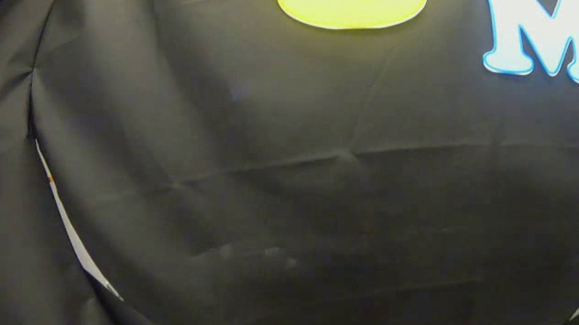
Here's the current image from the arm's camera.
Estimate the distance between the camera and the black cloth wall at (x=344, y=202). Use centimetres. 58.0 centimeters
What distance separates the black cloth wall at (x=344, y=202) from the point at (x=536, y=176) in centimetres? 43.8 centimeters
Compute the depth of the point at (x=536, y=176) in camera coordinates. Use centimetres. 49.5 centimeters
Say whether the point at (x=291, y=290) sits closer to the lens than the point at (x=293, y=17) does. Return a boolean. false
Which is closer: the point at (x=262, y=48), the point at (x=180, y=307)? the point at (x=262, y=48)
